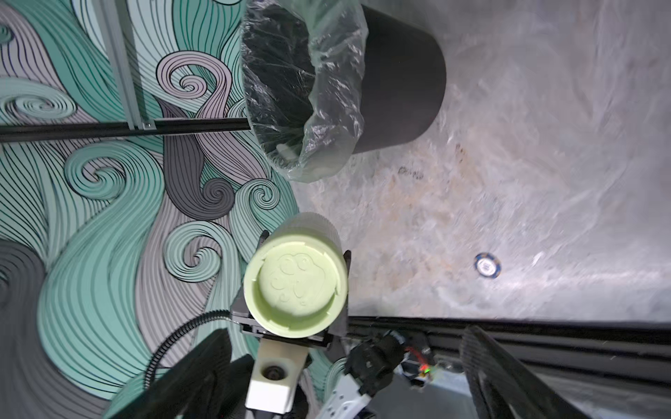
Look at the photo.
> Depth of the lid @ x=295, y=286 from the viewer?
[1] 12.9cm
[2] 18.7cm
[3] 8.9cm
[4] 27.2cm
[2] 18.7cm
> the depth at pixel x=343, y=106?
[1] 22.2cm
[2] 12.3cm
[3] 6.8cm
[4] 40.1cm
[1] 22.2cm
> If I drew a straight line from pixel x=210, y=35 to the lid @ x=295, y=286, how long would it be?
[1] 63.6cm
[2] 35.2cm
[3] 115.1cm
[1] 63.6cm
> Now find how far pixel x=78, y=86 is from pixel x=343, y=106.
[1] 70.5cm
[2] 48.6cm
[1] 70.5cm
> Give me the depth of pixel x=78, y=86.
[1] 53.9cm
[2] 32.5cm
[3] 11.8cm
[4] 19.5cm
[1] 53.9cm
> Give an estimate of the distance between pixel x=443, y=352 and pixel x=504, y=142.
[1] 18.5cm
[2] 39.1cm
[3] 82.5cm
[2] 39.1cm
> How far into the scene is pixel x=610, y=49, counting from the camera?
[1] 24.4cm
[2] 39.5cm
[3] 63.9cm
[1] 24.4cm
